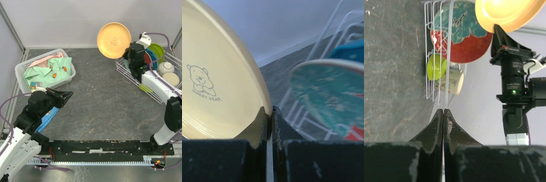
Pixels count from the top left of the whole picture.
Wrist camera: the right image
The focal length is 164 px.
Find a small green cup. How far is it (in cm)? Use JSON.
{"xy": [436, 67], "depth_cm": 60.1}
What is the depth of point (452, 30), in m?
0.568
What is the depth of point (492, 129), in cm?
82.8
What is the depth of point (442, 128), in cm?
9.6
